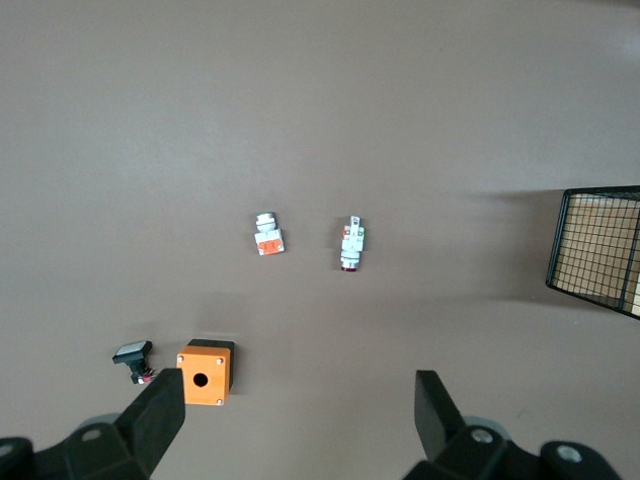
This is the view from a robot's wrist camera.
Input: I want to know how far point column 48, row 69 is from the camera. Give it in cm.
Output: 58.9 centimetres
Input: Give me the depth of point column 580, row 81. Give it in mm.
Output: 594 millimetres
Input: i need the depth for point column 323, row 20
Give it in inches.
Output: 23.0 inches
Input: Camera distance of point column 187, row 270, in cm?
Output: 62.0 centimetres
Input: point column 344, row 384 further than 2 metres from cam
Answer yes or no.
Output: no
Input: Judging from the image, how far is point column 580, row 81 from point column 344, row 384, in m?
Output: 0.601 metres
